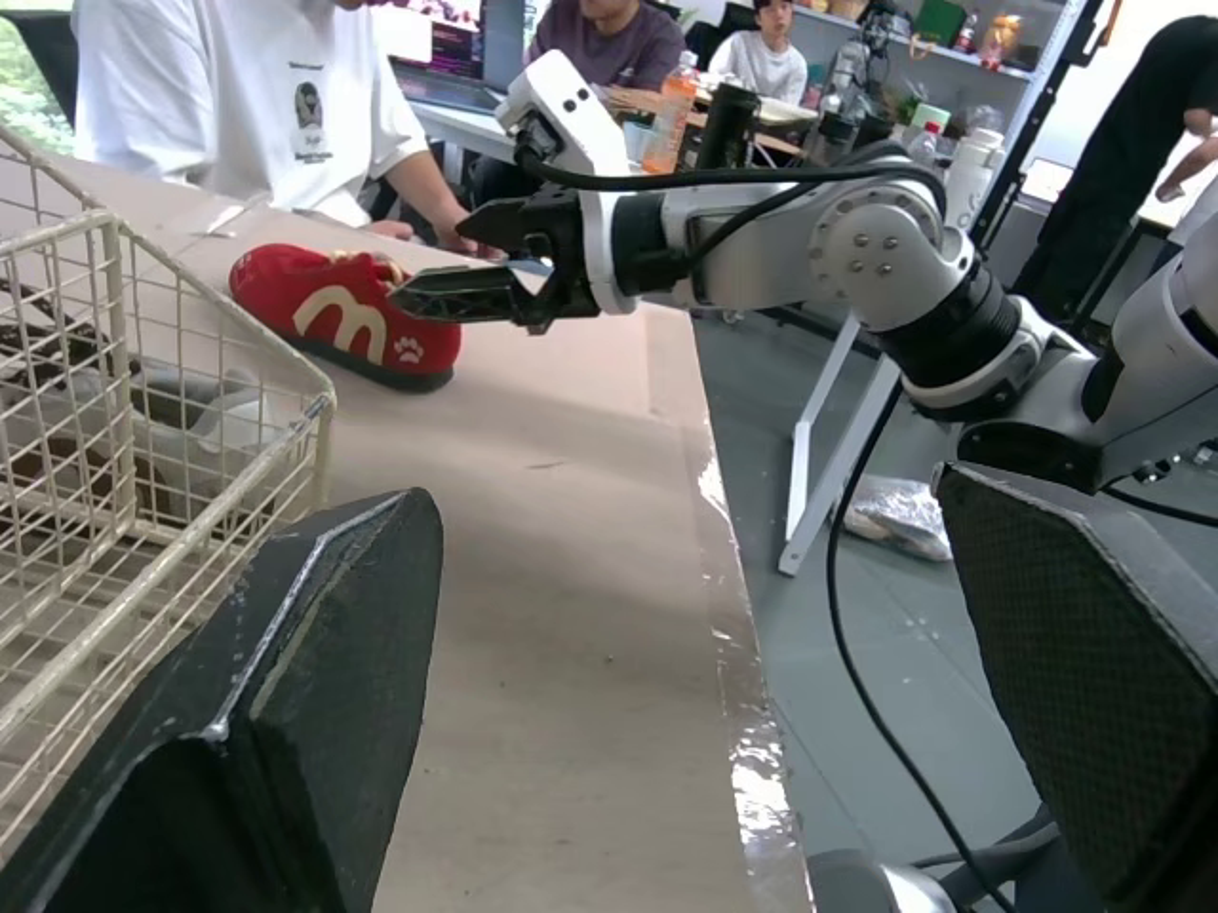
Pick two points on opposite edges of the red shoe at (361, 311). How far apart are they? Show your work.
Real size ≈ 14.7 cm
Edges: (239, 260), (457, 352)
Apparent size = √((457 - 239)² + (352 - 260)²) = 237 px
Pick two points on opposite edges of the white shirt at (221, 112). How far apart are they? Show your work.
Real size ≈ 45.5 cm
Edges: (77, 112), (412, 112)
Apparent size = 412 - 77 = 335 px
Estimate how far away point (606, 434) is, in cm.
45.5
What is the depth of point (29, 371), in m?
0.230
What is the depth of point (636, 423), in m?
0.475
